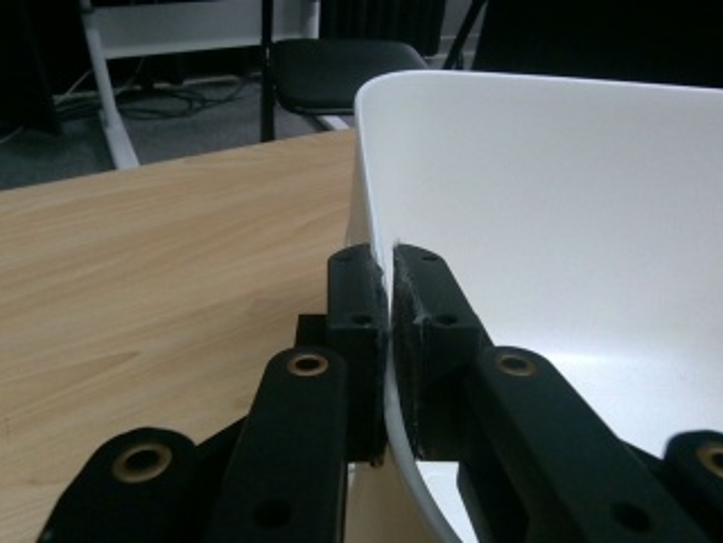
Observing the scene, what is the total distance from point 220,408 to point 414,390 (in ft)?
0.58

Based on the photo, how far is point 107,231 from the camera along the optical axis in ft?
1.07

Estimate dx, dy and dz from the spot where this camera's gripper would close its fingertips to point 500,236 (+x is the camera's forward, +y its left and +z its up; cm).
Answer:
(12.8, -6.3, 2.5)

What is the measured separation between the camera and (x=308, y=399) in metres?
0.07

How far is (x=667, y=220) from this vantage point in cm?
24.4

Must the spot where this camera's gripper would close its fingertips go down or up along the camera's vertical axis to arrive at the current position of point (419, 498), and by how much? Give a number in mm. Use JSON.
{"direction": "down", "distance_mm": 23}

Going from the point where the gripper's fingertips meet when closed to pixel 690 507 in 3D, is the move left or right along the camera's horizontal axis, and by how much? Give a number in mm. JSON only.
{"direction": "right", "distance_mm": 33}

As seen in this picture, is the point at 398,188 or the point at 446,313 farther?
the point at 398,188

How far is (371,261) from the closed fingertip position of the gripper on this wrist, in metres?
0.02

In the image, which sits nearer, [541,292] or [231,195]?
[541,292]

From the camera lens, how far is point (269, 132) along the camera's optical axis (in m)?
1.10

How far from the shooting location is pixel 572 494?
0.05 meters

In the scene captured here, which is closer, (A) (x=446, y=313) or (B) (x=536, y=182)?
(A) (x=446, y=313)

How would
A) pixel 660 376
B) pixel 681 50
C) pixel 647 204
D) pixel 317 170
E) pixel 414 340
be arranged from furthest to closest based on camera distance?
pixel 681 50 > pixel 317 170 > pixel 660 376 > pixel 647 204 > pixel 414 340

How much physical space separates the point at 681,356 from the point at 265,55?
98.0cm

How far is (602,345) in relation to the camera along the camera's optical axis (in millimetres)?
271

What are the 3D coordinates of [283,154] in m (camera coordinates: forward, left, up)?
(0.432, 0.069, 0.103)

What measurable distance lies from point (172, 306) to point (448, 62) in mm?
994

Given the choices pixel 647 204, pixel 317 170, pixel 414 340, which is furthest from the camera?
pixel 317 170

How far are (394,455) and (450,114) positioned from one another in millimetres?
167

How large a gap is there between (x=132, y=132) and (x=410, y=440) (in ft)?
6.05

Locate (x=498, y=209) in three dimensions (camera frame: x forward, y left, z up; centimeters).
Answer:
(23.4, -6.4, 2.9)

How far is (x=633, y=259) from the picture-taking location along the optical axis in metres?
0.25

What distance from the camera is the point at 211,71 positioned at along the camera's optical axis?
79.58 inches

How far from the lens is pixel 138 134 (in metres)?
1.66

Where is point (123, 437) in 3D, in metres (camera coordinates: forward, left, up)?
(0.060, 0.030, -0.021)

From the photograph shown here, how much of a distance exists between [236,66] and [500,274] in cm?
210.3
